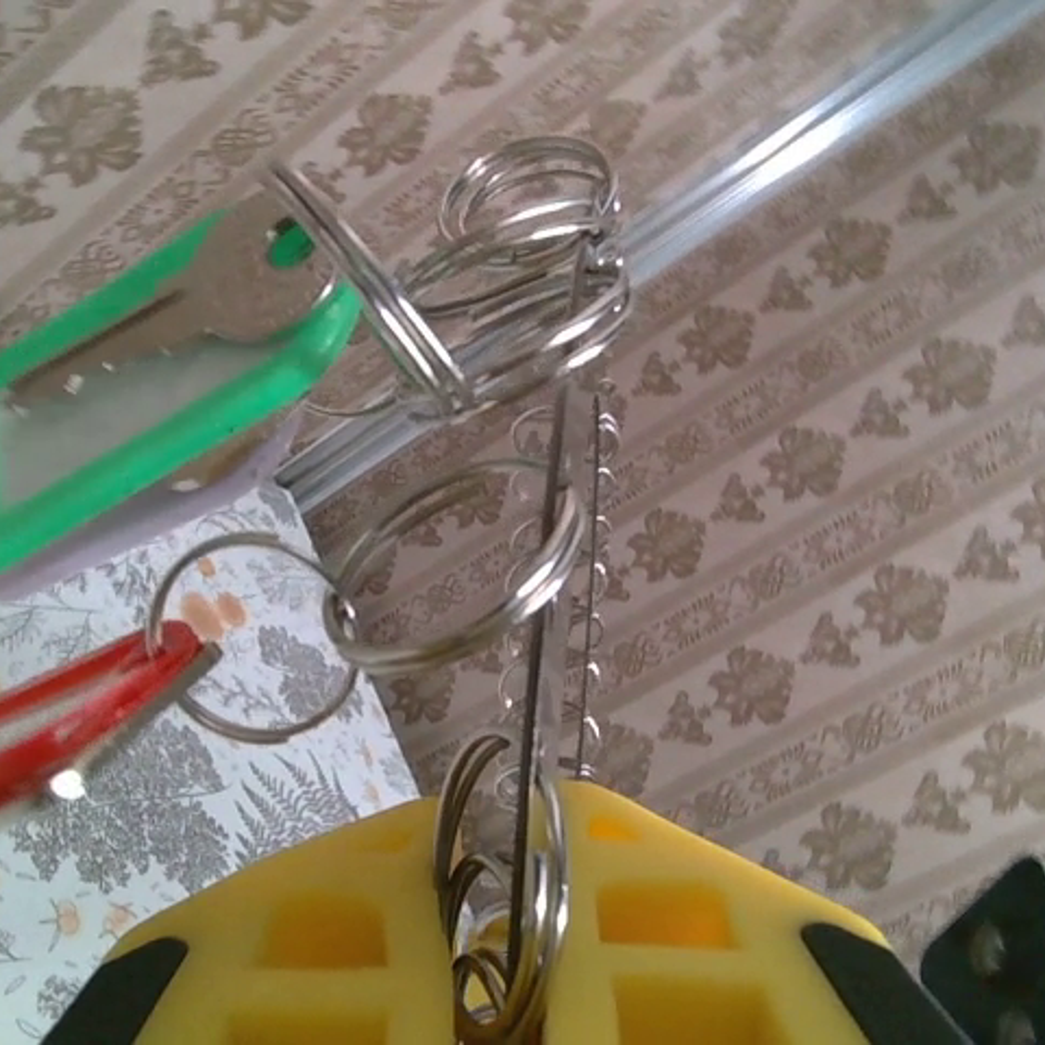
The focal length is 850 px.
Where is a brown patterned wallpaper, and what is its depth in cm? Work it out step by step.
Pixel: (887, 604)
Edge pixels: (880, 129), (880, 919)
Apparent size = 919 - 129 = 790 px
Physical size ≈ 67.0 cm
Distance from the camera = focal length · physical size / apparent size = 850 · 67.0 / 790 = 72.1 cm
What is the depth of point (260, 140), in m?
0.55
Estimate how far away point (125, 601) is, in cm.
54.4
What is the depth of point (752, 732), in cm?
70.3
